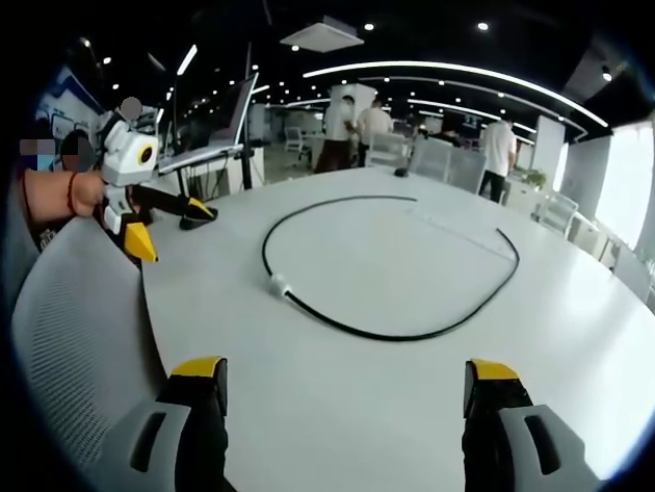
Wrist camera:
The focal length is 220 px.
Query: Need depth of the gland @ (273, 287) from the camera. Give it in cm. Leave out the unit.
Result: 28.2
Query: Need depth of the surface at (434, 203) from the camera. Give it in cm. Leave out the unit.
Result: 64.9
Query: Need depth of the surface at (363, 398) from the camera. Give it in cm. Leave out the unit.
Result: 16.0
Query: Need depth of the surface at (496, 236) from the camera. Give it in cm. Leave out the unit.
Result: 47.2
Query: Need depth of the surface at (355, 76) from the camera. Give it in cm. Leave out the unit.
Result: 452.0
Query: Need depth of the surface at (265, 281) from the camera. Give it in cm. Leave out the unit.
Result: 29.9
